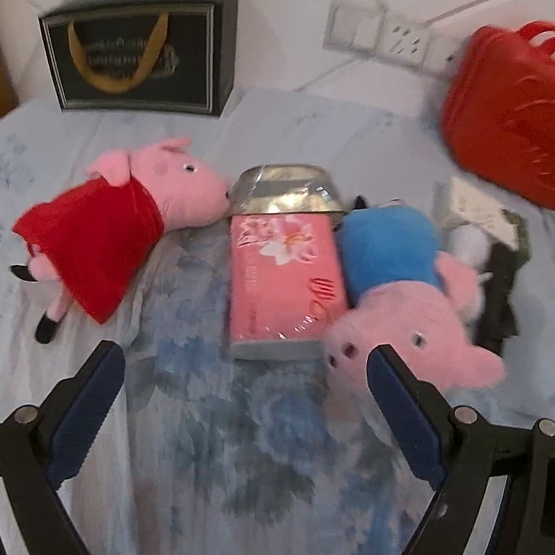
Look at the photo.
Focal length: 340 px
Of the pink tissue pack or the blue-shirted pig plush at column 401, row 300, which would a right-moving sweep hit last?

the blue-shirted pig plush

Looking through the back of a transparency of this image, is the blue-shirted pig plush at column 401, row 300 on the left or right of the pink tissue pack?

left

